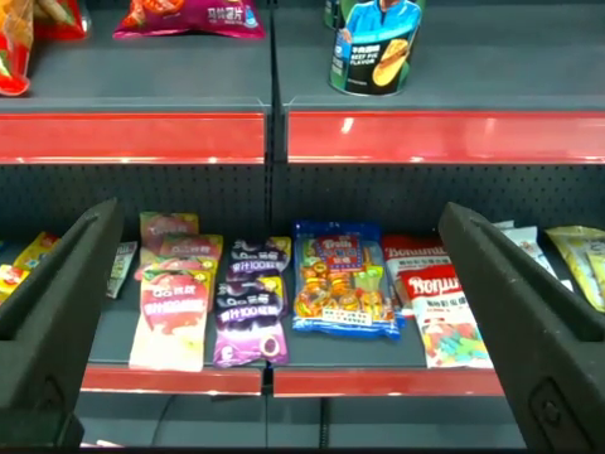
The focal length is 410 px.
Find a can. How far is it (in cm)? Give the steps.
Pixel: (377, 23)
Opposite edges: (335, 40), (412, 50)
Apparent span = √((412 − 335)² + (50 − 40)²) = 78 px
True span ≈ 6.0 cm
Depth = focal length × true span ÷ apparent span = 410 × 6.0 ÷ 78 = 31.5 cm
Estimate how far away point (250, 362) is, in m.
0.60
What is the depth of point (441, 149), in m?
0.32
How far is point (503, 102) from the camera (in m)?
0.31
